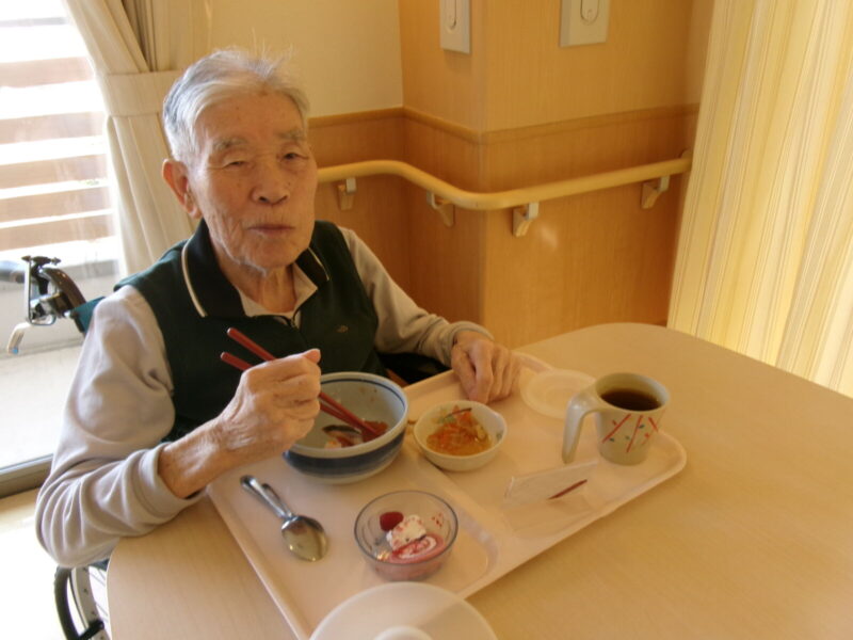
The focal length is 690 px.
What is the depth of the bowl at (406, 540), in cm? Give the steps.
Opposite edges: (353, 530), (458, 530)
True size ≈ 10.0 cm
Apparent size = 458 - 353 = 105 px
Distance = focal length * true size / apparent size = 690 * 10.0 / 105 = 65.7 cm
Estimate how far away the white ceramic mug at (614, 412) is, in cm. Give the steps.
Opposite edges: (564, 418), (661, 418)
True size ≈ 11.1 cm
Apparent size = 661 - 564 = 97 px
Distance = focal length * true size / apparent size = 690 * 11.1 / 97 = 79.0 cm
